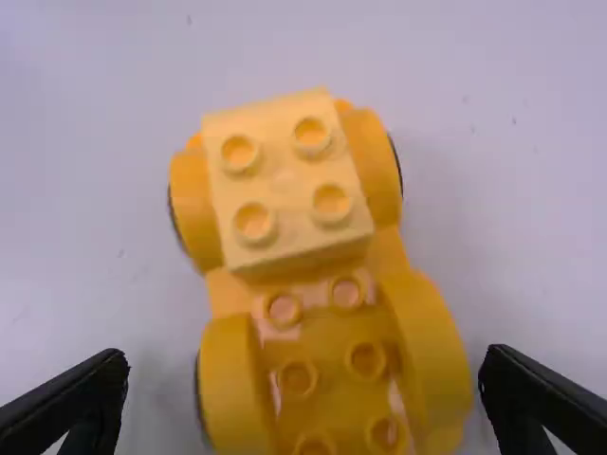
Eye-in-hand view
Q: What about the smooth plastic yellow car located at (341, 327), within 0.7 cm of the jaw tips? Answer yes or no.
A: No.
